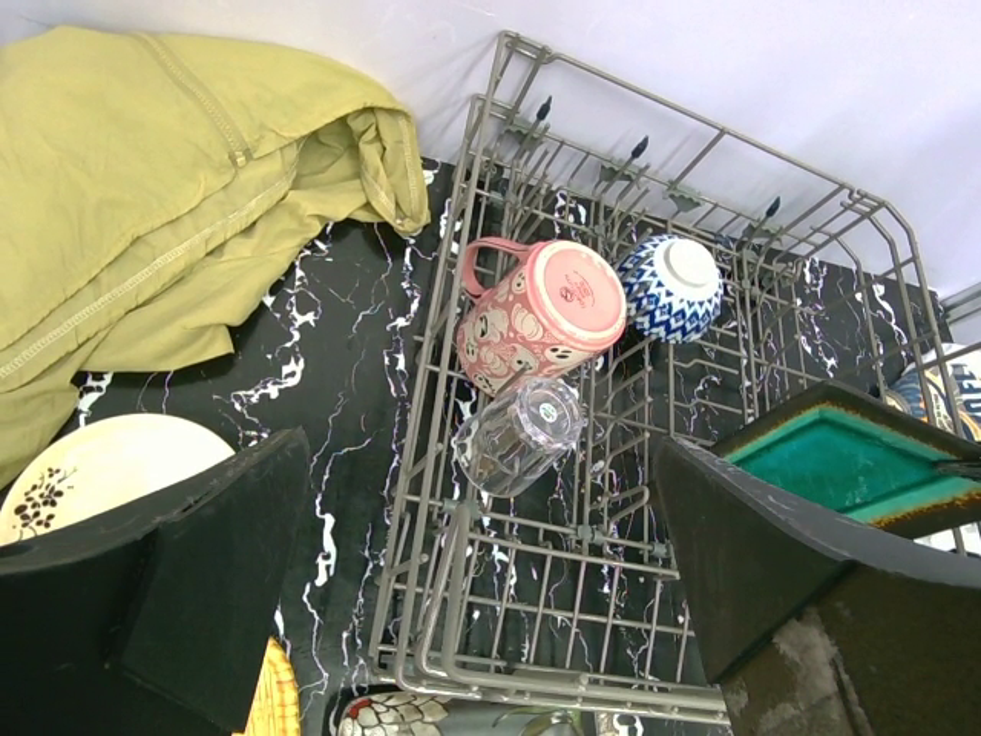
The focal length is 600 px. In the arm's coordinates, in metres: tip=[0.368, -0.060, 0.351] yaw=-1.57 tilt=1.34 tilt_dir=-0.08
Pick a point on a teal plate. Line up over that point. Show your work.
Teal plate: pixel (833, 445)
Spot straight below the gripper: (332, 589)
Gap right in the picture ≈ 0.302 m
Gap up in the picture ≈ 0.089 m
Picture right, in the arm's axes = (cos(yaw), sin(yaw)) = (cos(-1.57), sin(-1.57)) = (0.001, -1.000)
Picture up, in the arm's axes = (-sin(yaw), cos(yaw)) = (1.000, 0.001)
Move = gap right × picture right + gap up × picture up = 0.302 × (0.001, -1.000) + 0.089 × (1.000, 0.001) = (0.089, -0.302) m
Goal = tip + move = (0.368, -0.060) + (0.089, -0.302) = (0.457, -0.362) m
Length of the move = √(0.089² + (-0.302)²) = 0.315 m
Lined up already (within 0.02 m)? 0.315 ≥ 0.02, so no
